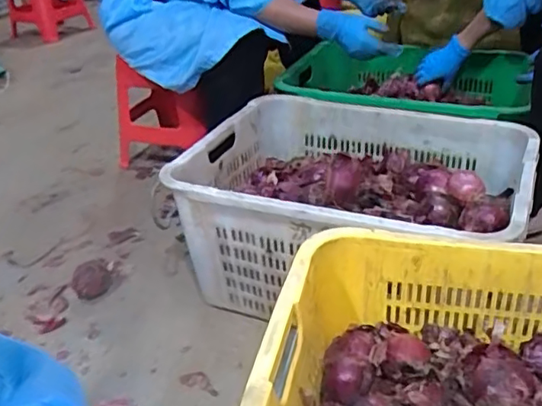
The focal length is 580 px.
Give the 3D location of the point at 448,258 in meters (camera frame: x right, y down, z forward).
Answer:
(0.239, 0.075, 0.756)

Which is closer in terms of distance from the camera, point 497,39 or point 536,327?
point 536,327

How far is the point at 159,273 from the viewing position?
126.8 cm

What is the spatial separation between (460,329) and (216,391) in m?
0.41

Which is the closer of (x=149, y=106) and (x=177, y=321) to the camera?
(x=177, y=321)

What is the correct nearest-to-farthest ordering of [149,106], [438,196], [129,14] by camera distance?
[438,196] < [129,14] < [149,106]

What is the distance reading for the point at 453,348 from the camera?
0.76 meters

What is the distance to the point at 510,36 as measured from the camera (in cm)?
137.1

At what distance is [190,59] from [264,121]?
212 millimetres

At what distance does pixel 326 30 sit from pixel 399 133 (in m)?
0.31

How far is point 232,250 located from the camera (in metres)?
1.00

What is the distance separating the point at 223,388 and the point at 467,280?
0.45 m

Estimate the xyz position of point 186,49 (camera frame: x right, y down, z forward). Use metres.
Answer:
(-0.181, -0.331, 1.261)

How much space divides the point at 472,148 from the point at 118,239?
81.0 cm

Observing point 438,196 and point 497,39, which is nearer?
point 438,196

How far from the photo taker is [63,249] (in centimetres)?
134.5

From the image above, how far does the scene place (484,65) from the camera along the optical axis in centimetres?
145.2

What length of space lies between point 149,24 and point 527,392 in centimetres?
107.3

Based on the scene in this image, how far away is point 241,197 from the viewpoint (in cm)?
90.2

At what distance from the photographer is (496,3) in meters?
1.31

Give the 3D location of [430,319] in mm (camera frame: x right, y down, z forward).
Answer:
(229, 168, 813)

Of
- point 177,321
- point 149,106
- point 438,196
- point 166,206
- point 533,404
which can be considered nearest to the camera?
point 533,404

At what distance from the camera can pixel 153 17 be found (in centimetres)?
129.3
